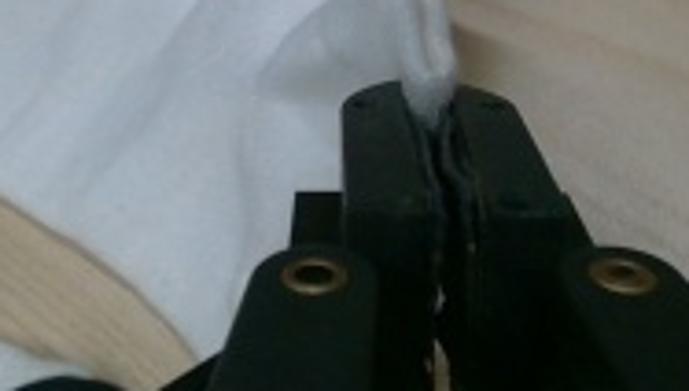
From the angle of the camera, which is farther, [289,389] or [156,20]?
[156,20]

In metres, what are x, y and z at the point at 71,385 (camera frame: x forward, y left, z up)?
(0.064, 0.021, -0.014)

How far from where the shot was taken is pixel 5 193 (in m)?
0.155

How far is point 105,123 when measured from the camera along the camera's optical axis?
0.156 m

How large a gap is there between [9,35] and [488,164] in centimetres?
12.9

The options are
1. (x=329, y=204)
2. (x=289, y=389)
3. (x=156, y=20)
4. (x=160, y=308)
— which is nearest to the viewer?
(x=289, y=389)

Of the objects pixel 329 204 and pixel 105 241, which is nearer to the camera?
pixel 329 204

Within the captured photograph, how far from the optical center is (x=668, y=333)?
0.211 ft

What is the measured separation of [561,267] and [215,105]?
0.088m

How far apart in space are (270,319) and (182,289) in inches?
2.38

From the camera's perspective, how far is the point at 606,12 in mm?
146

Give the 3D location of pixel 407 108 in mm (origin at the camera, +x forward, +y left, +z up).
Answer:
(100, -8, 11)

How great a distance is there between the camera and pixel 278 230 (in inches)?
4.88

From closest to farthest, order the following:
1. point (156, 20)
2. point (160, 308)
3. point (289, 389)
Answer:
point (289, 389), point (160, 308), point (156, 20)

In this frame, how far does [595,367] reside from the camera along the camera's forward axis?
0.212ft

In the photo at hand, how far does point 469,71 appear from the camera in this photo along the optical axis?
0.147 meters

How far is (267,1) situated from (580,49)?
0.061m

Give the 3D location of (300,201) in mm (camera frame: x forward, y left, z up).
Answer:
(89, 5, 0)

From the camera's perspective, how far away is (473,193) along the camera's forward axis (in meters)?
0.082

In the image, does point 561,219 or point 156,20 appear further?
point 156,20

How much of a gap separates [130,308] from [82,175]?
31 millimetres

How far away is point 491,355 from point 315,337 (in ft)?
0.072

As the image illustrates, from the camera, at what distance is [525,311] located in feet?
0.255
